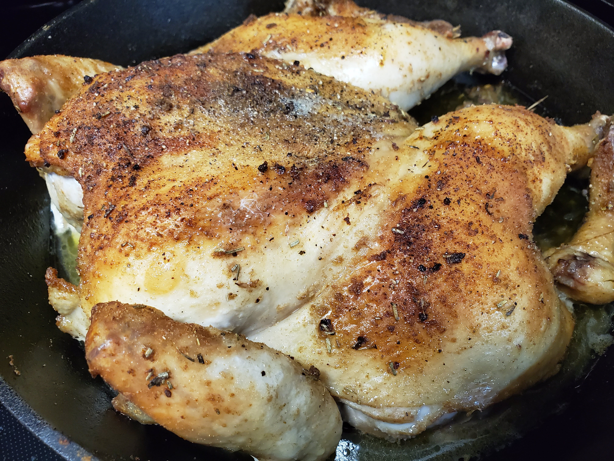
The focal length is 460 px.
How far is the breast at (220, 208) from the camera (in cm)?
20.4
